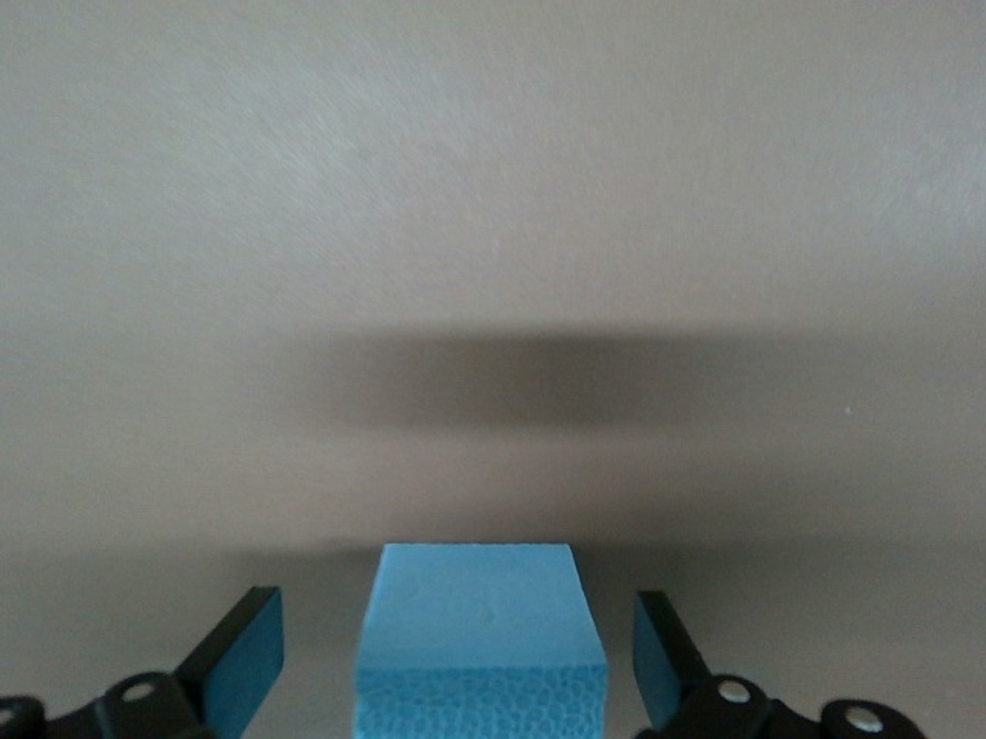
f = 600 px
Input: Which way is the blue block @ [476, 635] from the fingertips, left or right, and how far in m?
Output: right by 0.005 m
